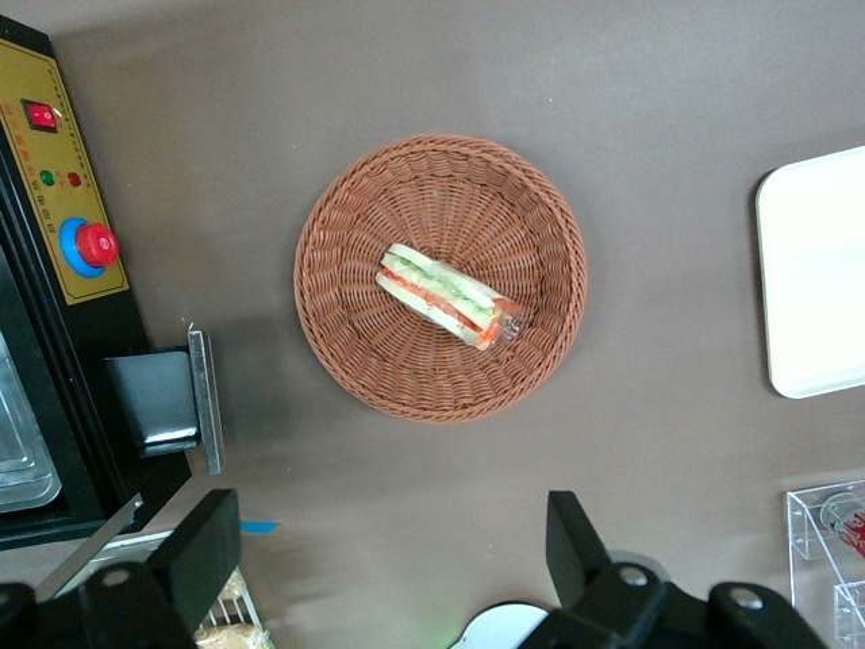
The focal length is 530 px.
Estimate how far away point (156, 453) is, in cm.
54.1
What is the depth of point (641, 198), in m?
0.55
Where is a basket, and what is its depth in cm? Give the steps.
Pixel: (356, 364)
Edges: (293, 278), (587, 278)
Apparent size = 587 - 293 = 294 px
Actual size: about 29.2 cm
Depth = focal length * actual size / apparent size = 530 * 29.2 / 294 = 52.6 cm
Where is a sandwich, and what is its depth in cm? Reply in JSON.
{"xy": [446, 295], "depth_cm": 48.6}
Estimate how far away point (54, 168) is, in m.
0.47
